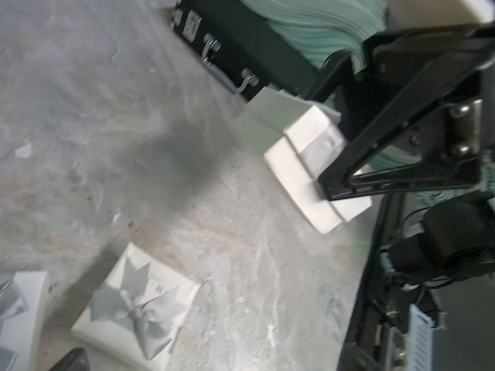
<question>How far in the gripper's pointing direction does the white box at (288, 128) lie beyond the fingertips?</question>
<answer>Still 8.3 cm.</answer>
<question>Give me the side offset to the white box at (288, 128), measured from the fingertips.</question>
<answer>Estimate: 4.1 cm to the right.</answer>
